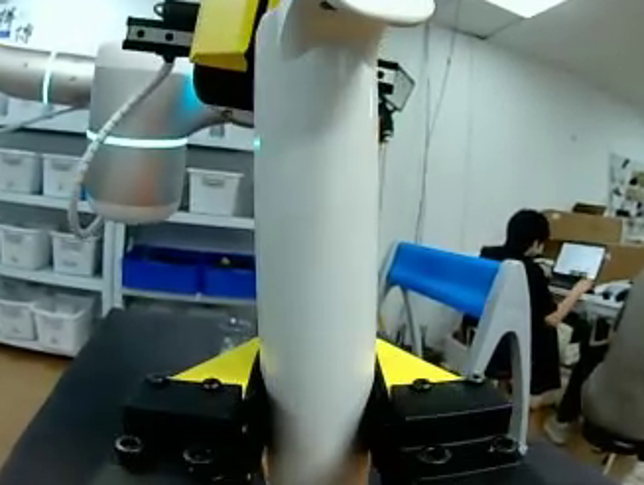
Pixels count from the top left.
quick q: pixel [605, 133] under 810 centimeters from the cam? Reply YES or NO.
YES

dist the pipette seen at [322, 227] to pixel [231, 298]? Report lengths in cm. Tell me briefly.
Straight-line distance, the pipette seen at [322, 227] to pixel [231, 298]: 217.9 centimeters.

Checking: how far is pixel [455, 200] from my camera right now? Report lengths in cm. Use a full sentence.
Pixel [455, 200] appears at a camera distance of 312.5 centimeters.

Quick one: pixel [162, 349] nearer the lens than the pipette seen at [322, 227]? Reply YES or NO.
NO

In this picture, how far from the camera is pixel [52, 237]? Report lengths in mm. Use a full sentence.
Pixel [52, 237] appears at a camera distance of 2075 millimeters.

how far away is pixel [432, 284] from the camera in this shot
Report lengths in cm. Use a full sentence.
The distance from the camera to pixel [432, 284] is 55.8 centimeters.

